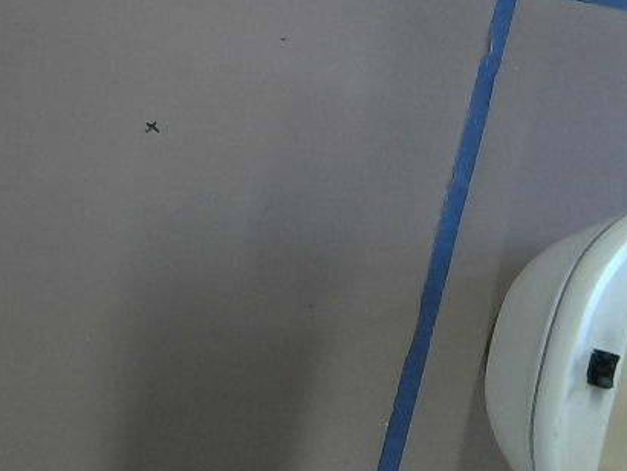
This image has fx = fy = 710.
farther target (point (621, 271), point (337, 106)): Point (337, 106)
depth at point (484, 331): 35.9 centimeters
distance from camera to point (231, 288): 36.7 centimeters
depth of point (520, 256): 35.9 centimeters
d(point (520, 256), point (231, 288)): 14.8 centimeters
point (110, 324) depth value: 36.9 centimeters
point (77, 387) depth value: 36.8 centimeters
